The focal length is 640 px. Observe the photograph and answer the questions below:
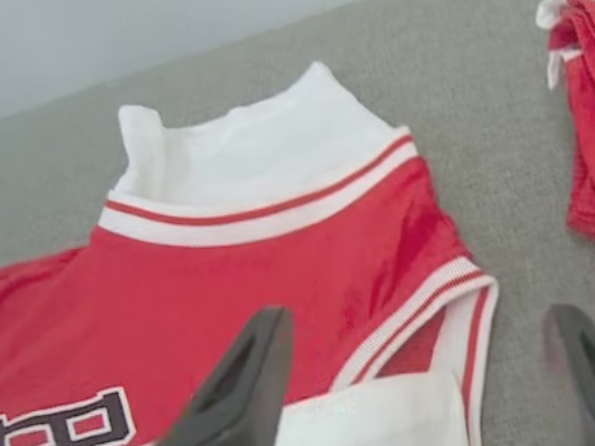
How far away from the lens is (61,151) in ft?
1.365

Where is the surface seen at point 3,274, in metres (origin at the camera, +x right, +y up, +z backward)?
(-0.131, -0.024, -0.322)

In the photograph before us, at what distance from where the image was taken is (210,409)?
0.087 meters

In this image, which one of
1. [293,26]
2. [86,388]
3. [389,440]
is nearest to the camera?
[389,440]

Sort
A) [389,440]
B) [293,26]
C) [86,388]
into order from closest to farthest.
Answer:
[389,440] → [86,388] → [293,26]

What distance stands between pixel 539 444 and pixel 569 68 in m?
0.128

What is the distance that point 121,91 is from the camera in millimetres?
449

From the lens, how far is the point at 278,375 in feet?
0.323

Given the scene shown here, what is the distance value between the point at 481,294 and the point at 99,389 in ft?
0.500

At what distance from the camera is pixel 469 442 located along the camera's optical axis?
19.1cm

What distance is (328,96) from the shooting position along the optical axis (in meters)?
0.321

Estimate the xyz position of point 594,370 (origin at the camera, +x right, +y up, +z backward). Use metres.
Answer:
(0.042, -0.021, -0.085)

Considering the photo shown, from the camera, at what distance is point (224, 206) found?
0.932 feet

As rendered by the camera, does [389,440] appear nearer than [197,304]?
Yes

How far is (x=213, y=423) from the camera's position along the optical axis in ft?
0.274

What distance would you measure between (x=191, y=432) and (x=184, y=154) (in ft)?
0.853

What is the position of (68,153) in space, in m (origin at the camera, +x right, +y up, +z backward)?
(-0.130, 0.040, -0.410)

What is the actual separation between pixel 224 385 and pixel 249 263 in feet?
0.579

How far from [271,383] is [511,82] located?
0.782ft

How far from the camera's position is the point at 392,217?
0.244 m

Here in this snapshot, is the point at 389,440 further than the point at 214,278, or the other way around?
the point at 214,278

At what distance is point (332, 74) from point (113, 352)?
18.2cm
